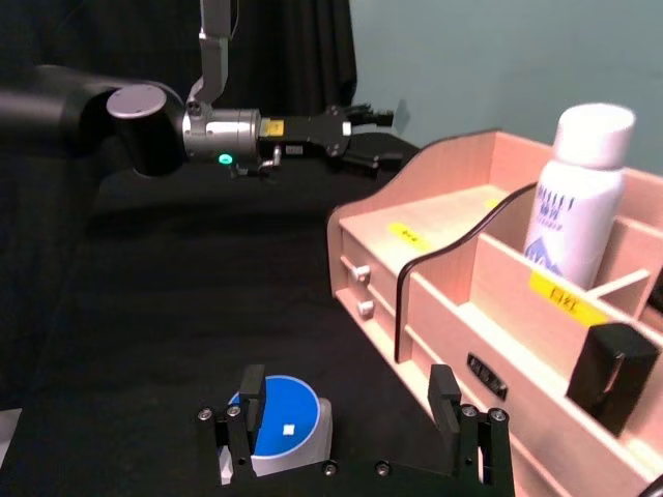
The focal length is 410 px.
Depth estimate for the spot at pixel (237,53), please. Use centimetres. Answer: Around 95.0 centimetres
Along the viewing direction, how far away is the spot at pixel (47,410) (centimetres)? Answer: Around 30.4 centimetres
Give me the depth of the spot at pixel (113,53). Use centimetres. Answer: Around 84.3 centimetres
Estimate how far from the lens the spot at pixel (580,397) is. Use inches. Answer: Around 7.2 inches
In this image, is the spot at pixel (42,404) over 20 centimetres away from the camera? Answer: Yes
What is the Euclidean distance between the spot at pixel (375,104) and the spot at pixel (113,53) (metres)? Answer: Around 0.577 metres
